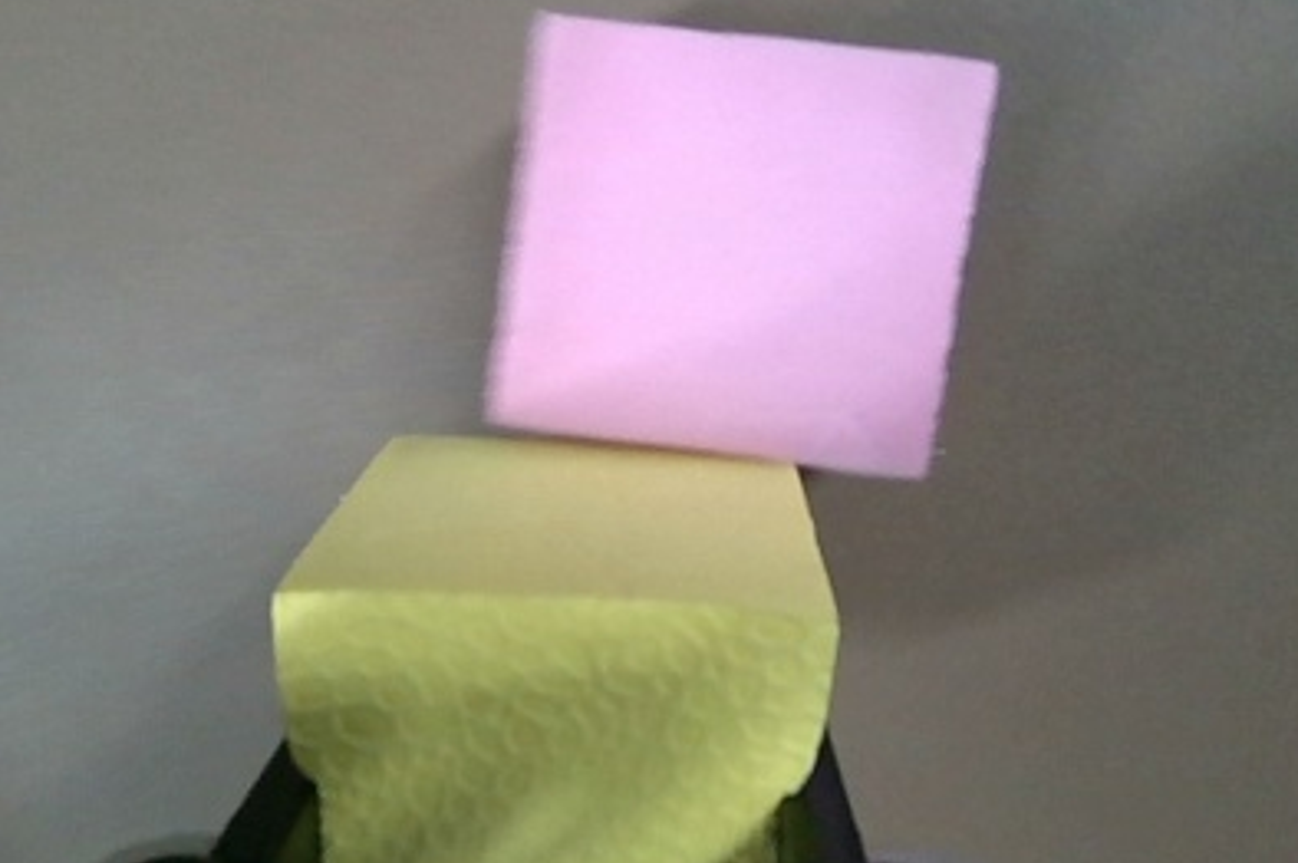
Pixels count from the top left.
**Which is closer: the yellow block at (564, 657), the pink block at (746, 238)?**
That's the yellow block.

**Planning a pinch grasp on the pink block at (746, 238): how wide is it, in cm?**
About 6.5 cm, judging by the image.

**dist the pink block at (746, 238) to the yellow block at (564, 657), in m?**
Close to 0.073 m.

